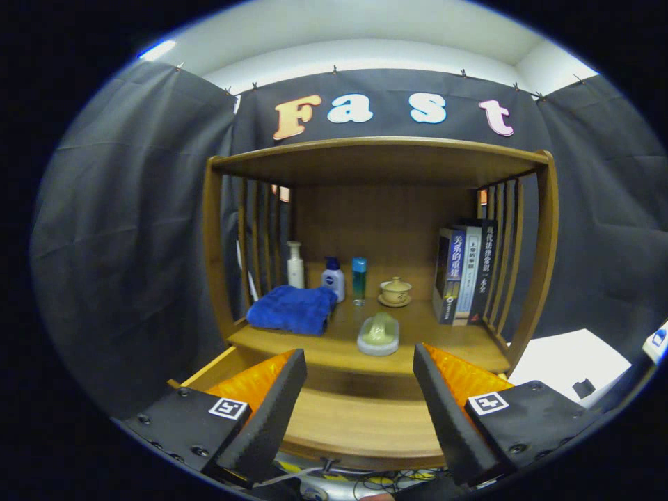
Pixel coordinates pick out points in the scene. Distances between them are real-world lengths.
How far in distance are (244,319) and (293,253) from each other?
0.262 meters

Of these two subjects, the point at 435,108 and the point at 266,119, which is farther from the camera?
the point at 266,119

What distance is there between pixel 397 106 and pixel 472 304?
37.10 inches

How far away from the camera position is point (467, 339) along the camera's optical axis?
0.384 metres

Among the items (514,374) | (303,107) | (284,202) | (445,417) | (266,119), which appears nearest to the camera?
(445,417)

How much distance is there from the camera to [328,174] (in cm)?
49.0

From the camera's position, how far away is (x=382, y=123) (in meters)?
0.814

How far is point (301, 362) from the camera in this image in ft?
0.448

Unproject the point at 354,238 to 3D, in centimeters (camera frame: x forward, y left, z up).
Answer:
(68.7, -6.1, 4.3)

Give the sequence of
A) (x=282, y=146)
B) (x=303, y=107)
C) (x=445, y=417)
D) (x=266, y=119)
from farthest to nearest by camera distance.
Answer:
(x=266, y=119), (x=303, y=107), (x=282, y=146), (x=445, y=417)

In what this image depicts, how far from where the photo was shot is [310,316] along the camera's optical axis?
1.450 ft

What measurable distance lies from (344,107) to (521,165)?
35.16 inches

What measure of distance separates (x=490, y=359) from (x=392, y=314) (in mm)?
291

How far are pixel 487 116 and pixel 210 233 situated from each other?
115.6cm

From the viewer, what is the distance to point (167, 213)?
0.852 meters

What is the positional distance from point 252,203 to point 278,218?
4.93 inches

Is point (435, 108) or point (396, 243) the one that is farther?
point (435, 108)

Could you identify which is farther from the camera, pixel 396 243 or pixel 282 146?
pixel 396 243

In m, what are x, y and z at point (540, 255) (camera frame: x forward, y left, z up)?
(0.242, -0.313, -0.003)

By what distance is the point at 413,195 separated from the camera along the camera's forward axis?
2.030ft

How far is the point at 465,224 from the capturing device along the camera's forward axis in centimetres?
45.5

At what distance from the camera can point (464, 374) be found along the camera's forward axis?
88 mm

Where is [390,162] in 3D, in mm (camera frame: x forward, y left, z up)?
(365, -96, 179)
